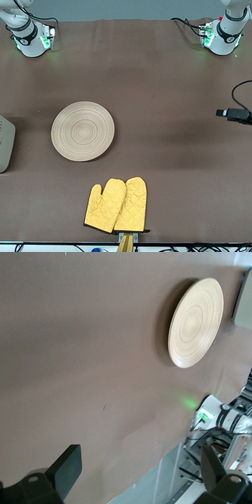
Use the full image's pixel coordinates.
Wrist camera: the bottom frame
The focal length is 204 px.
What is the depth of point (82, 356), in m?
0.459
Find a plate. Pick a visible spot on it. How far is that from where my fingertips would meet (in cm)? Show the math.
Where the fingertips would meet: at (141, 457), depth: about 16.4 cm
Plate: at (195, 323), depth: about 71.8 cm
Ahead = object depth - fingertip depth = 71.8 - 16.4 = 55.4 cm
Right of the fingertips: about 15.7 cm
Down from the fingertips: about -26.4 cm
Straight-line distance = sqrt(ahead^2 + right^2 + down^2) = sqrt(55.4^2 + 15.7^2 + (-26.4)^2) = 63.3 cm
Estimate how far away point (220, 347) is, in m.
0.989
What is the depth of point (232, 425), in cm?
102.6
